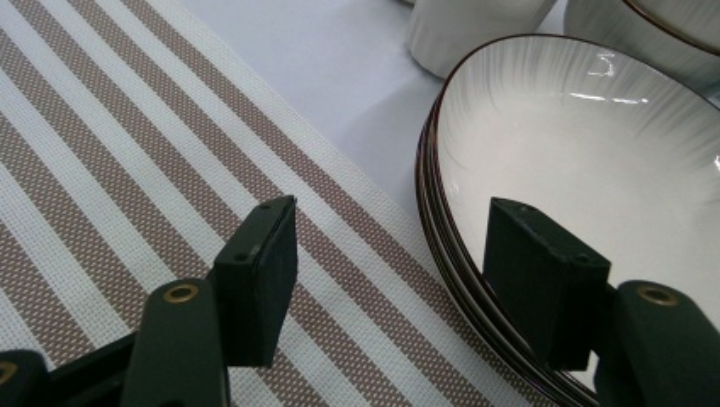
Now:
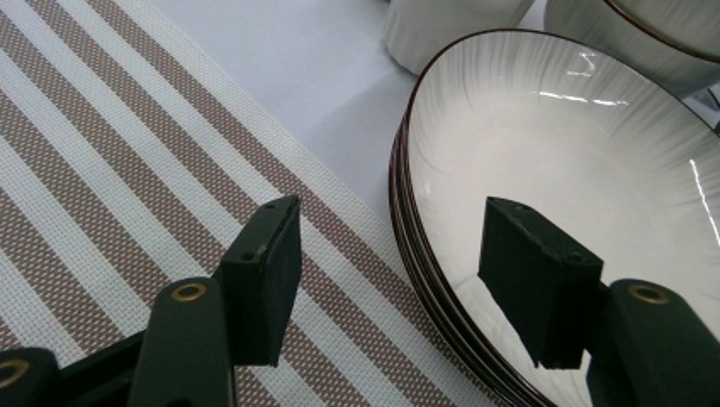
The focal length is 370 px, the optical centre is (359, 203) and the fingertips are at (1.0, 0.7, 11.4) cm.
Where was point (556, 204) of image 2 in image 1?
[581, 202]
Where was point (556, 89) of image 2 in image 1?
[579, 89]
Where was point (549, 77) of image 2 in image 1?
[572, 78]
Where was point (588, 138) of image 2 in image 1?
[613, 137]
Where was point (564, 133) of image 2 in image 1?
[585, 132]
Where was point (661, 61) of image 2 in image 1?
[683, 60]
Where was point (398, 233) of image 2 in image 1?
[425, 224]
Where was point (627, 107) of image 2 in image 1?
[652, 107]
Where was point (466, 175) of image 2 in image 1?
[492, 173]
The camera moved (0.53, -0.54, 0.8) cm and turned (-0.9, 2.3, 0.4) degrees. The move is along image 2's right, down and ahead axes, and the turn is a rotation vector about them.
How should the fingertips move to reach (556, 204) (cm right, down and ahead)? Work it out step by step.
In image 1: (581, 202)
Lens distortion: small
With the camera's turn undone = (581, 202) rotated by (0.9, -2.3, -0.4) degrees = (561, 195)
Disparity in y = 195 - 204 = -9 px, too small to triangulate
Depth ≈ 18.8 cm
Right of the camera = (x - centre x) * depth / focal length = (556 - 359) * 18.8 / 370 = 10.0 cm
Down from the camera = (y - centre y) * depth / focal length = (204 - 203) * 18.8 / 370 = 0.1 cm
From the fingertips = (right, down, depth) - fingertips = (10.0, 0.1, 18.8) - (1.0, 0.7, 11.4) = (9.0, -0.6, 7.4) cm
Is that point where the fingertips would close? no
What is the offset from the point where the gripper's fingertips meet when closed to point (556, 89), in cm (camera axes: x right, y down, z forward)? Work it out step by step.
In image 1: (579, 89)
Lens distortion: small
With the camera's turn undone = (579, 89) rotated by (0.9, -2.3, -0.4) degrees = (560, 84)
Disparity in y = 84 - 89 = -5 px, too small to triangulate
Depth ≈ 20.0 cm
Right of the camera = (x - centre x) * depth / focal length = (556 - 359) * 20.0 / 370 = 10.6 cm
Down from the camera = (y - centre y) * depth / focal length = (89 - 203) * 20.0 / 370 = -6.2 cm
From the fingertips = (right, down, depth) - fingertips = (10.6, -6.2, 20.0) - (1.0, 0.7, 11.4) = (9.6, -6.9, 8.6) cm
Is that point where the fingertips would close? no
